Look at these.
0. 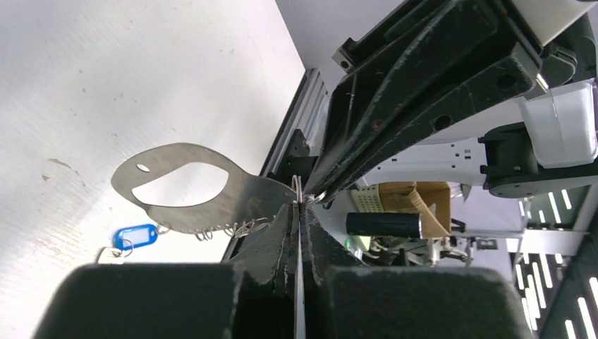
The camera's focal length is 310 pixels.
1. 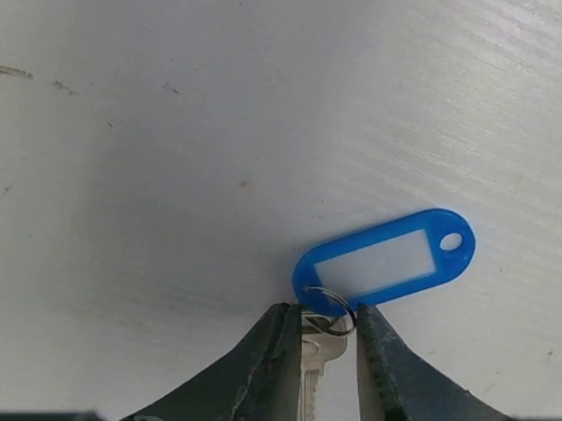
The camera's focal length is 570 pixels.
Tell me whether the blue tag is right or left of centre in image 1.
Right.
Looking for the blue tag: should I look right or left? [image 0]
Left.
